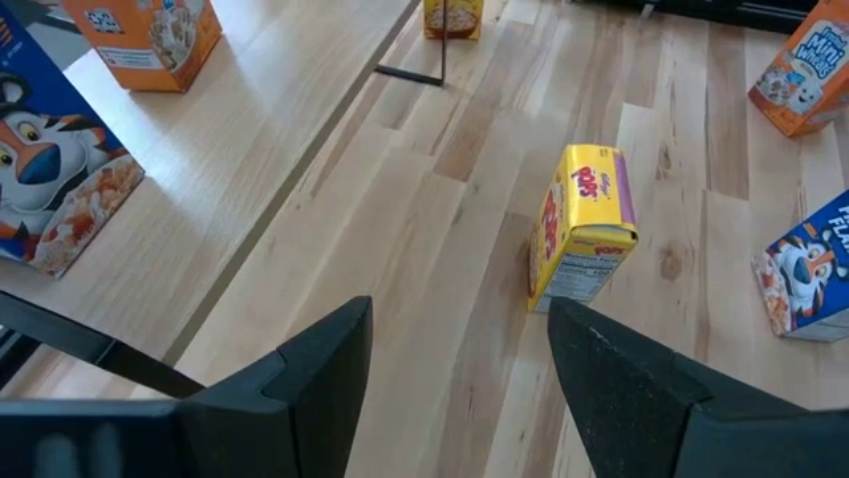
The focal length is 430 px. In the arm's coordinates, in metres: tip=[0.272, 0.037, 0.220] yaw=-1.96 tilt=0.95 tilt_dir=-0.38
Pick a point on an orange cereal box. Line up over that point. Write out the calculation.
Orange cereal box: at (151, 37)
Spot straight below the gripper: (449, 457)
Offset right in the picture ~ -0.171 m
Offset up in the picture ~ 0.193 m
Picture right, in the arm's axes = (cos(yaw), sin(yaw)) = (cos(-1.96), sin(-1.96)) = (-0.379, -0.925)
Picture up, in the arm's axes = (-sin(yaw), cos(yaw)) = (0.925, -0.379)
Move = offset right * picture right + offset up * picture up = -0.171 * (-0.379, -0.925) + 0.193 * (0.925, -0.379) = (0.243, 0.085) m
New position = tip + move = (0.272, 0.037) + (0.243, 0.085) = (0.515, 0.122) m
Distance to move = sqrt(0.243**2 + 0.085**2) = 0.257 m
Lined up before the move (within 0.02 m)? 0.257 >= 0.02, so no
